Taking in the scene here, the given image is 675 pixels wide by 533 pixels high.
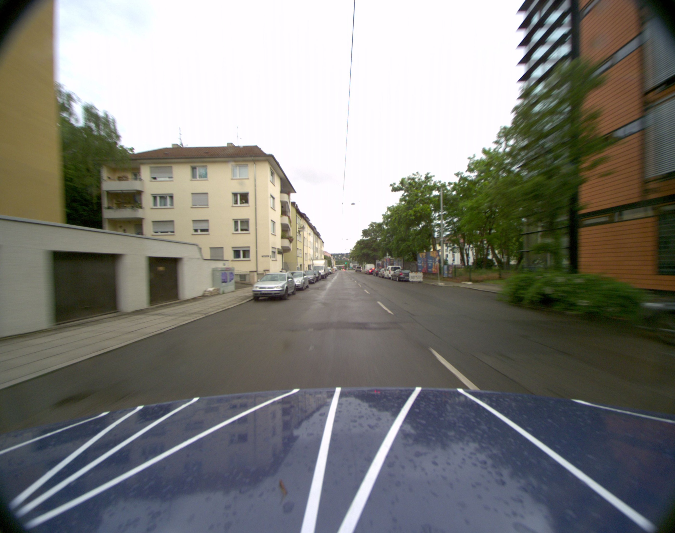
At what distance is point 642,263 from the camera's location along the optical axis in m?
8.91

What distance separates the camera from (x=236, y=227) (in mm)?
25781

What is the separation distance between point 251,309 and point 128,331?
4106 mm

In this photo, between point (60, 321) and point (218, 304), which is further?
point (218, 304)

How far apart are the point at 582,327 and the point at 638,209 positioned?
19.8 feet

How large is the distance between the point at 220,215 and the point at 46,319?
21117mm

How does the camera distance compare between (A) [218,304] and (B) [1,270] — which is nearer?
(B) [1,270]

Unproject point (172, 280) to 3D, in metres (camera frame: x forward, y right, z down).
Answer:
(11.11, -7.78, 0.53)

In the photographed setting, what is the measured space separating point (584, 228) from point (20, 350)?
63.9ft

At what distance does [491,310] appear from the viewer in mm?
10544

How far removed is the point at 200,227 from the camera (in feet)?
83.8

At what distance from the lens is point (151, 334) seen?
647 cm

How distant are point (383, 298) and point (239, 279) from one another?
17568 mm

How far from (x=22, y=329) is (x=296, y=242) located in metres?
35.6

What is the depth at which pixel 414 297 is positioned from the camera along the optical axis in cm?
1581

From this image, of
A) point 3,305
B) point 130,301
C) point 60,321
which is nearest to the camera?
point 3,305

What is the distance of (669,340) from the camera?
14.9 feet

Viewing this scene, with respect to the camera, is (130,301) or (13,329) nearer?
(13,329)

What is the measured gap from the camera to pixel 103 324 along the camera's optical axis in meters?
7.40

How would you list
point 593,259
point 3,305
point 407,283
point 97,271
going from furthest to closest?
1. point 407,283
2. point 593,259
3. point 97,271
4. point 3,305

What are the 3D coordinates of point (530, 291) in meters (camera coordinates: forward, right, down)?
(8.91, 7.22, 0.84)

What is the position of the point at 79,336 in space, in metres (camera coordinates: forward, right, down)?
(6.11, -6.69, 1.75)

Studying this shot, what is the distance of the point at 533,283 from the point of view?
29.4 ft
